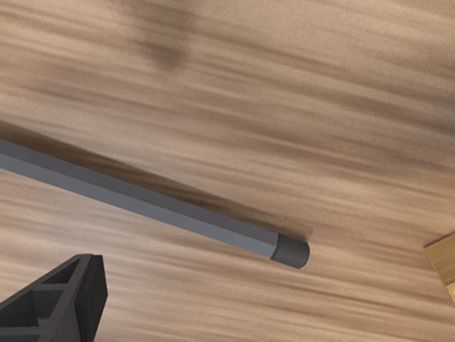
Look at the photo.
What's the depth of pixel (394, 164) in this frame?
A) 89 mm
B) 704 mm
C) 177 mm
D) 353 mm
Answer: C
How far is pixel (302, 332) from me, looking through this camera?
A) 442 mm
B) 205 mm
C) 954 mm
Answer: B
Estimate the camera's range to the pencil at pixel (130, 197).
A) 81 mm
B) 171 mm
Answer: B
Estimate how far from the lens pixel (58, 71) is.
A) 37 mm
B) 163 mm
C) 342 mm
D) 77 mm
Answer: B
Depth estimate for pixel (387, 177), please.
A) 256 mm
B) 179 mm
Answer: B
